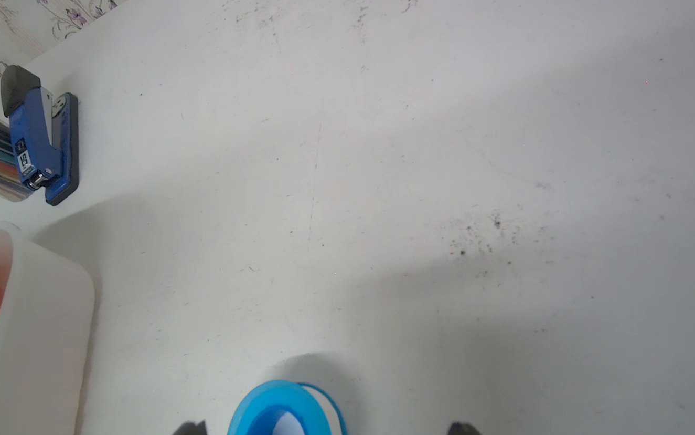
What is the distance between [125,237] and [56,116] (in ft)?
0.735

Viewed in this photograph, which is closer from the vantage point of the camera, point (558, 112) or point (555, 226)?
point (555, 226)

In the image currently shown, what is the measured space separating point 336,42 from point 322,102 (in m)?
0.055

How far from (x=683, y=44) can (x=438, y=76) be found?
11.6cm

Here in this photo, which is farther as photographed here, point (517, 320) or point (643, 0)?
point (643, 0)

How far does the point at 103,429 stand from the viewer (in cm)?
20.8

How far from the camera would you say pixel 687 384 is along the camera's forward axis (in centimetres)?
13.8

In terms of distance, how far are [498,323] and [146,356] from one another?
0.705 feet

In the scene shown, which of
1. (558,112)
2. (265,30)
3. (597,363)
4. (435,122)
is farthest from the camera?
(265,30)

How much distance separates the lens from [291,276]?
8.28 inches

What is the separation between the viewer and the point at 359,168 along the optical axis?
227 millimetres

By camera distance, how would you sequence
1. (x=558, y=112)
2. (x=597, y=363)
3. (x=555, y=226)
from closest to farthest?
(x=597, y=363), (x=555, y=226), (x=558, y=112)

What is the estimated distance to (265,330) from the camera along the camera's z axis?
0.201 metres

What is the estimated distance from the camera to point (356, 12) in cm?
29.1

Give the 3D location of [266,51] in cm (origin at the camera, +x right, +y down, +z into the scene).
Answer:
(-7.2, -13.4, 31.2)

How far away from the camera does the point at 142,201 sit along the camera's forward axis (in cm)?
28.6

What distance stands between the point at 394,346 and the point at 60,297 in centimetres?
22.5

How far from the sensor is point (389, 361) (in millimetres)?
173

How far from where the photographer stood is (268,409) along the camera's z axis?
0.161 meters

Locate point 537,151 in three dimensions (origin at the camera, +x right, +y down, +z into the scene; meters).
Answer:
(0.097, -0.031, 0.195)

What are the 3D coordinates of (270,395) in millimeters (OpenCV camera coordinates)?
(-37, 79, 161)

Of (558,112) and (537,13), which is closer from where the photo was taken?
(558,112)

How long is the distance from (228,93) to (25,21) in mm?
470
